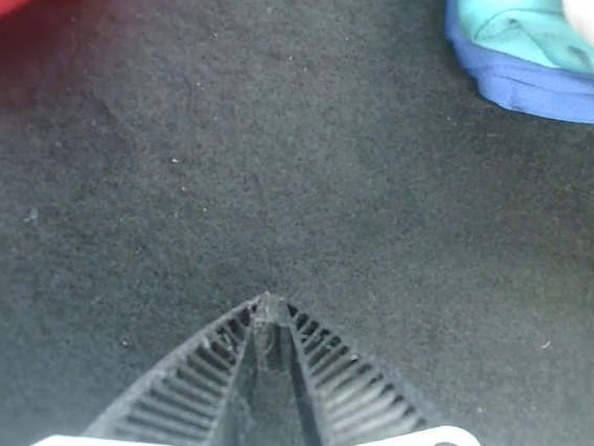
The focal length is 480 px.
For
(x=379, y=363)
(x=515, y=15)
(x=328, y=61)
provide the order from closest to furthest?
(x=379, y=363) → (x=515, y=15) → (x=328, y=61)

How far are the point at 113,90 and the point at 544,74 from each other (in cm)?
13.6

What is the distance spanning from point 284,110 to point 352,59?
3.0cm

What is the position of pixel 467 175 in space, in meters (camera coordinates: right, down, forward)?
(0.056, -0.016, 0.156)

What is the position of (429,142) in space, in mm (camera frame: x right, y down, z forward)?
(44, -27, 158)

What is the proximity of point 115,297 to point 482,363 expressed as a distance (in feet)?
0.363

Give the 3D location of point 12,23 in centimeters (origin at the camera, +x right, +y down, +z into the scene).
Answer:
(-9.3, -6.5, 15.6)

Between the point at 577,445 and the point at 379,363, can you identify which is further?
the point at 577,445

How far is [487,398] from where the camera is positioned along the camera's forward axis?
14.2 cm

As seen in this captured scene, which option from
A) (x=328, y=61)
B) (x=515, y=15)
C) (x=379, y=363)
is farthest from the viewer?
(x=328, y=61)

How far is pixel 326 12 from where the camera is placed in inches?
6.51

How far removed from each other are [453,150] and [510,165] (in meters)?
0.019

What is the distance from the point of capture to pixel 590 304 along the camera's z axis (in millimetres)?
150

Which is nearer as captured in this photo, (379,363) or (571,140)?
(379,363)

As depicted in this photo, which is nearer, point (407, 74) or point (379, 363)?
point (379, 363)

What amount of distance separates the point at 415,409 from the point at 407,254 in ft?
0.223

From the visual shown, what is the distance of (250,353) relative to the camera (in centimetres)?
10.9

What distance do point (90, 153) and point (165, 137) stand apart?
0.91 inches

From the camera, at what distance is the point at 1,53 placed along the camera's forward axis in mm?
154

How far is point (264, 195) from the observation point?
150 mm

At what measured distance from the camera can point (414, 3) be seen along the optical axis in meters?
0.169

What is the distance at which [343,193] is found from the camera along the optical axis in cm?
15.2

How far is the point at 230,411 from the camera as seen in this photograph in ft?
0.299
